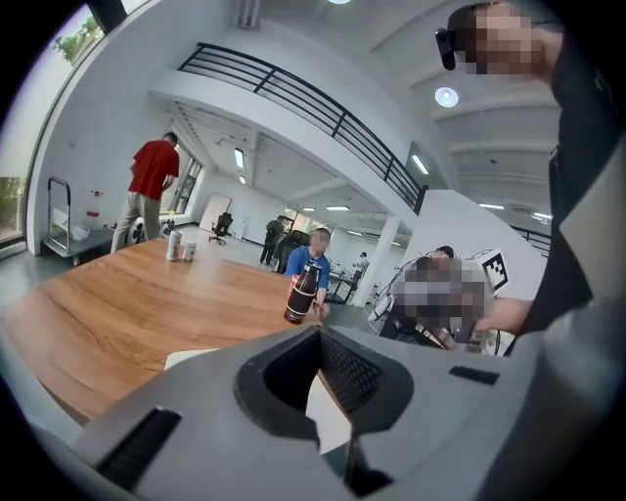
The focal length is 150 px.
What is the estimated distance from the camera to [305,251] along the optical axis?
57.04 inches

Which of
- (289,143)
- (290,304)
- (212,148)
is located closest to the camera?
(290,304)

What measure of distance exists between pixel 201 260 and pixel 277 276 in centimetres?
50.5

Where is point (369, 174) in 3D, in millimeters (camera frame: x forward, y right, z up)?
(2578, 1031, 1496)

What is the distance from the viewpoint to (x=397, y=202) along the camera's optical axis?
307.5cm

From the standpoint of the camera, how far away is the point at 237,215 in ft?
18.732

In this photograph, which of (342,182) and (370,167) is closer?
(370,167)

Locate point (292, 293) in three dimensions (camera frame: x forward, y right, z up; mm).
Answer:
(555, -89, -161)

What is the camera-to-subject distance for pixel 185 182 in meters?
3.964

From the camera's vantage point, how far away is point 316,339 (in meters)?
0.097

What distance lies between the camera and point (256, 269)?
0.999 m

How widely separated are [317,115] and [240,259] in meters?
3.870

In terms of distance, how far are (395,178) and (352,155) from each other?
153.9cm

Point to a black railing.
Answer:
(294, 94)

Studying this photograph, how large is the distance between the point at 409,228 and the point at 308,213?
3.520m

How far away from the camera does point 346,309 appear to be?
3100 mm

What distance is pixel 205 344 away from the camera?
0.286 m

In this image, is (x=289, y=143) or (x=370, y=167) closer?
(x=289, y=143)
